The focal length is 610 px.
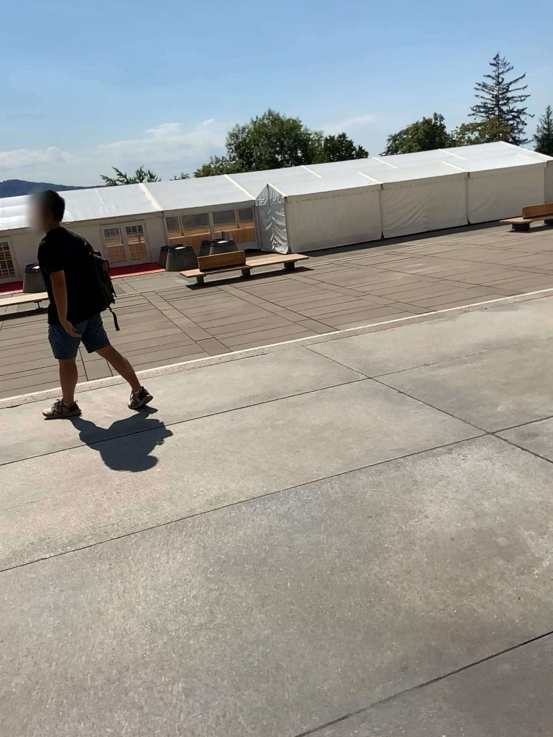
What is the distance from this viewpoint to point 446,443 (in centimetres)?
340

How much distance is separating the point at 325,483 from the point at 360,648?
1.19 meters

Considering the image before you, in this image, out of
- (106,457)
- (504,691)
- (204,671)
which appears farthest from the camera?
(106,457)

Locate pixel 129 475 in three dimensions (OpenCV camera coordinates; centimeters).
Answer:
(-85, 67, 356)

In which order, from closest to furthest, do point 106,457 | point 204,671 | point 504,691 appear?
1. point 504,691
2. point 204,671
3. point 106,457

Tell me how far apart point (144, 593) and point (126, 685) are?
471mm

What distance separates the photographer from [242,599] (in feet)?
7.46

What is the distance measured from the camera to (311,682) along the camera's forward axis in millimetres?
1839

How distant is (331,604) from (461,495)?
3.13ft

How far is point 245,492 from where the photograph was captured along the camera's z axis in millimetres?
3139

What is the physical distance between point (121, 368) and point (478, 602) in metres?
3.20

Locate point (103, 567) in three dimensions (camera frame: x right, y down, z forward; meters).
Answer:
(-0.73, 0.89, 2.62)

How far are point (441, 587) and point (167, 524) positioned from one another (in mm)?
1317

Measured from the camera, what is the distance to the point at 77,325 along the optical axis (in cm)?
449

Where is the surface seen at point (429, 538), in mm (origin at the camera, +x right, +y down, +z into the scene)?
(634, 734, 2518)

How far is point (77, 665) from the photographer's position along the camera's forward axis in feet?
6.77

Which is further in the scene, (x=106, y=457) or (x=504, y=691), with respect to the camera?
(x=106, y=457)

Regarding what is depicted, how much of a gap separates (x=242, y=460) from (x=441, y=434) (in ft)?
3.80

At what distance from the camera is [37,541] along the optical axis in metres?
2.89

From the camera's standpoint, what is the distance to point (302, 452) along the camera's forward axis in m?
3.54

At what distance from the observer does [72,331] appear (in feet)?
14.6
